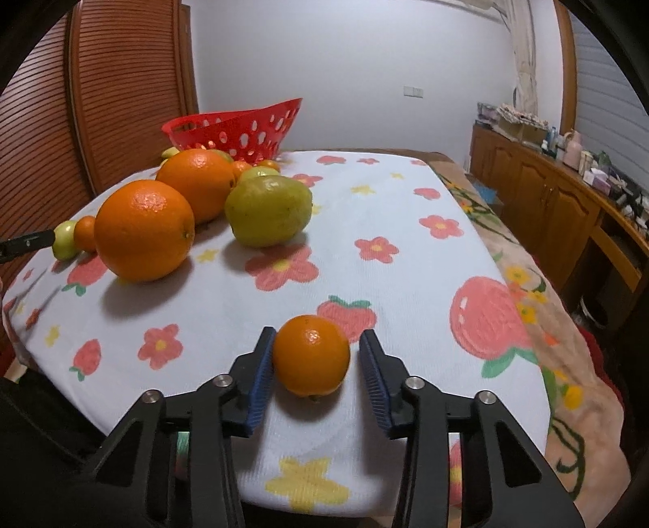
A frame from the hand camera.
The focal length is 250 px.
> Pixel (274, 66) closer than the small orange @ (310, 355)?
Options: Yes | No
No
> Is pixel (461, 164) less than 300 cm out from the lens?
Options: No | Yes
Yes
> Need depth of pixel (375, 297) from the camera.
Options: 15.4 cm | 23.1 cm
15.4 cm
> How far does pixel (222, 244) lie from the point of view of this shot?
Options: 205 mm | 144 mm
205 mm
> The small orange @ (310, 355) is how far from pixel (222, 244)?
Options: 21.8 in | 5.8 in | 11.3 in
5.8 in
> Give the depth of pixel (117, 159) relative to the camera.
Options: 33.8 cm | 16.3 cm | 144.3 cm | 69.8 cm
69.8 cm
